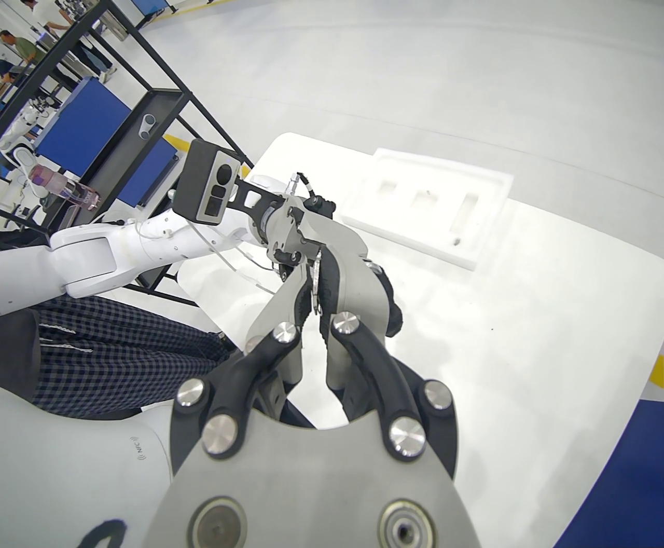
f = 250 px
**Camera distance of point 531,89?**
1.231 m

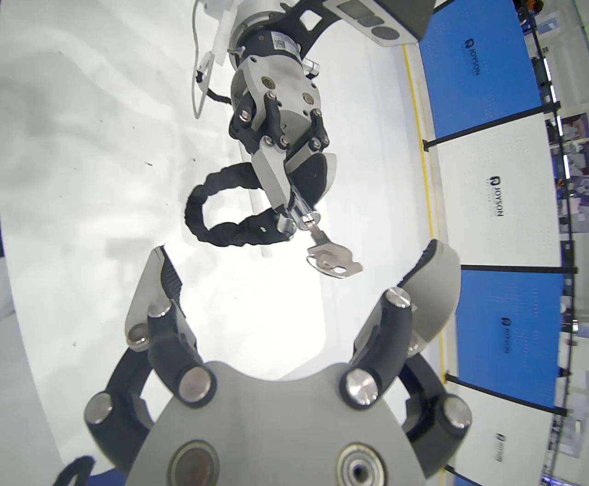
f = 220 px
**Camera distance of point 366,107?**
1.973 m

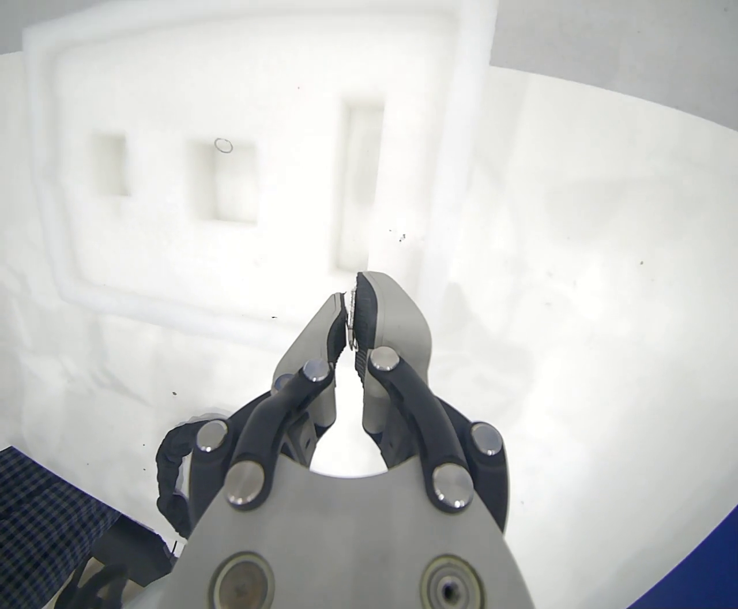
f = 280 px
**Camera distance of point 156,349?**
0.264 m

